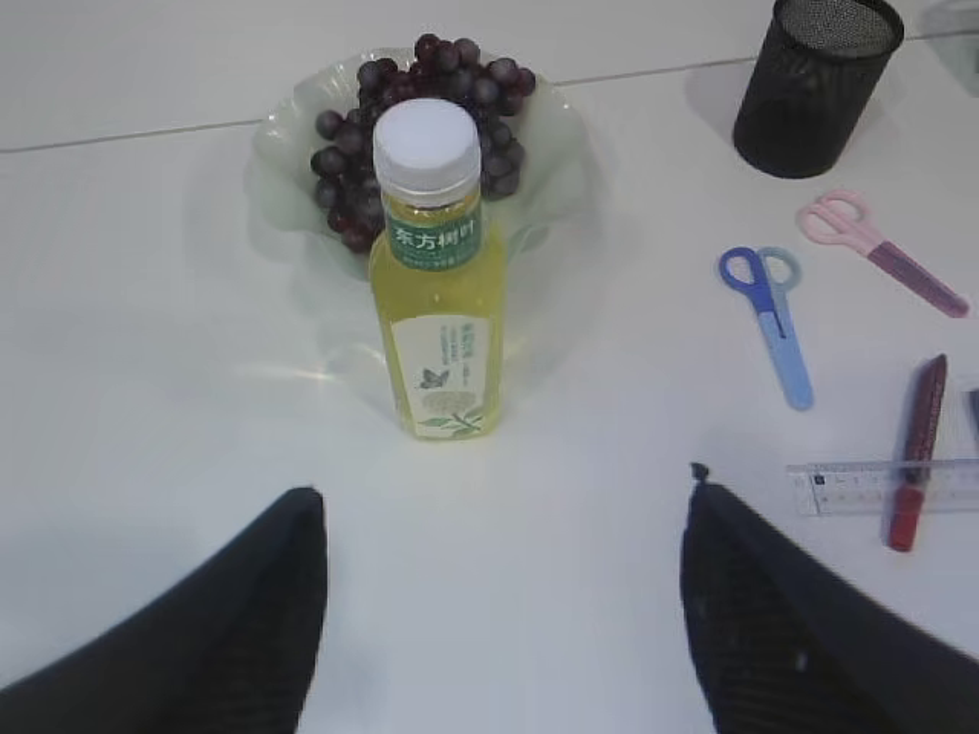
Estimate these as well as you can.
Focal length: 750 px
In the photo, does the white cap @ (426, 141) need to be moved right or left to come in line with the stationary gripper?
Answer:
Right
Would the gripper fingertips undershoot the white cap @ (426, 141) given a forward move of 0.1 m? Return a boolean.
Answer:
True
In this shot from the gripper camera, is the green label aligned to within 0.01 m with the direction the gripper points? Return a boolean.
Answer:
False
